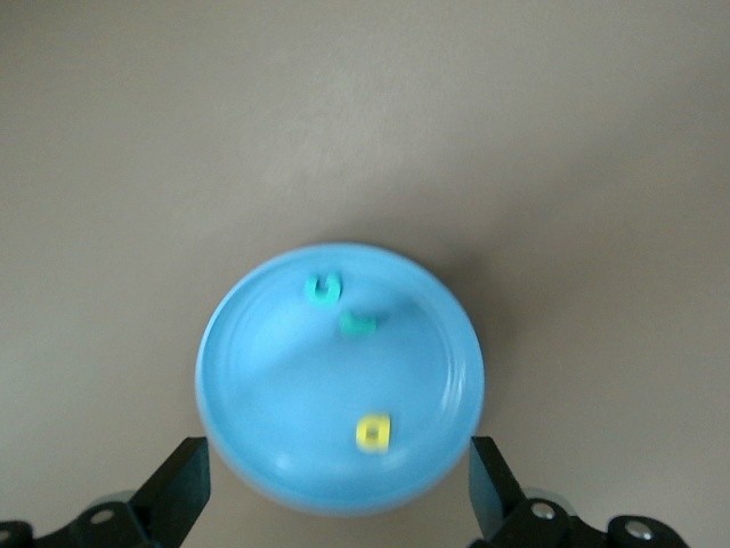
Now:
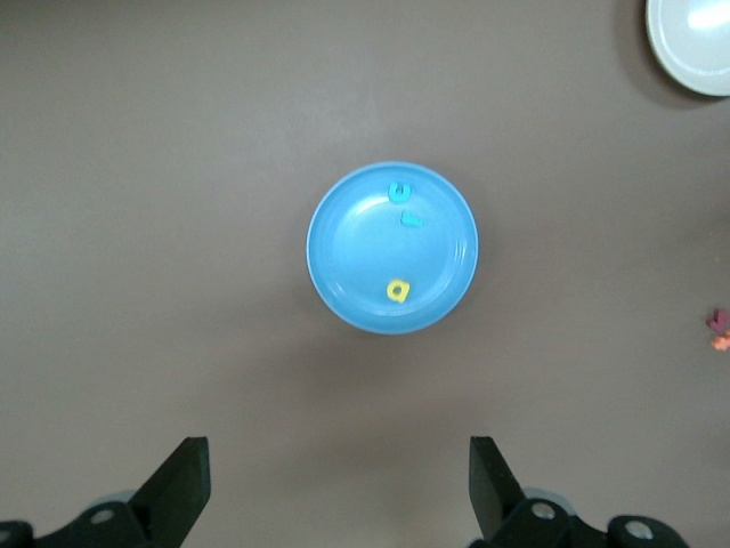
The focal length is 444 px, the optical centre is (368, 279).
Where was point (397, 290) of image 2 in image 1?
[372, 433]
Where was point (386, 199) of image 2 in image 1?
[303, 305]
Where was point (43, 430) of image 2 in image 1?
out of view
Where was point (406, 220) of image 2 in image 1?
[349, 327]
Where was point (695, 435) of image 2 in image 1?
out of view
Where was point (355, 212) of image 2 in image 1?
[260, 339]
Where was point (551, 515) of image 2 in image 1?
on the gripper
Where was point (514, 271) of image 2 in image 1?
[555, 349]
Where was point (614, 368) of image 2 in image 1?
out of view
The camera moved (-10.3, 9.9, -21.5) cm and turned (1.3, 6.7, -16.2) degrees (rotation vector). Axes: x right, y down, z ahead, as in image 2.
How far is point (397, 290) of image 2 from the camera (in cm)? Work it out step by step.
Same point in image 1: (372, 433)
Lens distortion: small
With the camera's turn undone = (372, 433) rotated by (-1.3, -6.7, 16.2) degrees = (275, 434)
Shift in y = 434 - 290 = 144 px
Pixels from centre = 434 - 279 = 155 px
Depth = (focal length * move down - pixels from centre * move ahead) / shift = (444 * 9.9 - 155 * (-21.5)) / 144 = (4395.6 - (-3332.5)) / 144 = 7728.1 / 144 = 53.7 cm
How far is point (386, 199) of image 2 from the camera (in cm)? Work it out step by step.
Same point in image 1: (303, 305)
Lens distortion: small
With the camera's turn undone = (303, 305) rotated by (-1.3, -6.7, 16.2) degrees = (243, 289)
Shift in x = 243 - 386 = -143 px
Pixels from centre = 243 - 368 = -125 px
Depth = (focal length * move right - pixels from centre * move ahead) / shift = (444 * (-10.3) - (-125) * (-21.5)) / (-143) = (-4573.2 - 2687.5) / (-143) = -7260.7 / (-143) = 50.8 cm
